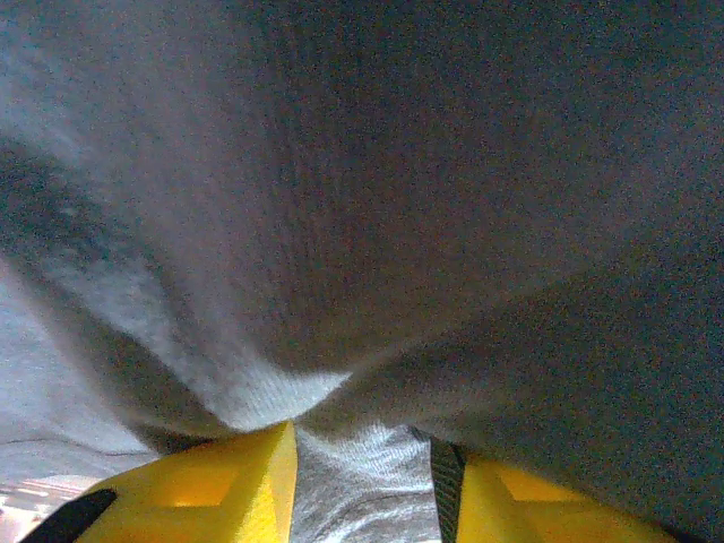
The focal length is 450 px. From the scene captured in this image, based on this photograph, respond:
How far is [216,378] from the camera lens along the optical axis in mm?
81

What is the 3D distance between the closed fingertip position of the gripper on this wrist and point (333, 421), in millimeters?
8

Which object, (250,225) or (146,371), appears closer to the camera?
(250,225)

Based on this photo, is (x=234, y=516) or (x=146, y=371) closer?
(x=234, y=516)

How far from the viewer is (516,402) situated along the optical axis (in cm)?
6.9

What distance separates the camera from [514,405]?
6.9 cm

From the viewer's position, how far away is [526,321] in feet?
0.205

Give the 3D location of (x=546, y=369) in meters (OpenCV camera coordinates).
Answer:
(0.028, 0.014, 0.065)

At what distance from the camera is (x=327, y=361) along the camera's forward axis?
0.261ft

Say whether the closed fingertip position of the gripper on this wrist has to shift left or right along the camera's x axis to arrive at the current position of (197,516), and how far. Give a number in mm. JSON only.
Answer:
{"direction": "left", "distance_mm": 22}

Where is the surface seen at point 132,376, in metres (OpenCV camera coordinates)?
(-0.041, 0.019, 0.082)

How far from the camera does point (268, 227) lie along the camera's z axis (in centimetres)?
6.0

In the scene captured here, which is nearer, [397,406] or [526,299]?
[526,299]

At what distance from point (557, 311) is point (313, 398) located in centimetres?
4.9

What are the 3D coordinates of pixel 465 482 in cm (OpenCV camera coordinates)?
(1.7, 3.2, 6.8)

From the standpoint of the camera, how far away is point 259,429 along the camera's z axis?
0.083 metres

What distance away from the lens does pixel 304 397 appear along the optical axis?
87 mm

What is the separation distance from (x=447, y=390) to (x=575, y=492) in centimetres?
2.3

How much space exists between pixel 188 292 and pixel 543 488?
0.062 metres

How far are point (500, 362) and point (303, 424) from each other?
0.047m

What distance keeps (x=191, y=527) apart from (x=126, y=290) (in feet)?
0.118

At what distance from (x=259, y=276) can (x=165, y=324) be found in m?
0.021

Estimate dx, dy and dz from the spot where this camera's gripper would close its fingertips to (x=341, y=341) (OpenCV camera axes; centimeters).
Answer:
(-0.4, -2.4, -1.7)

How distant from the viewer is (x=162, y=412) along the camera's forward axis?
0.086 meters
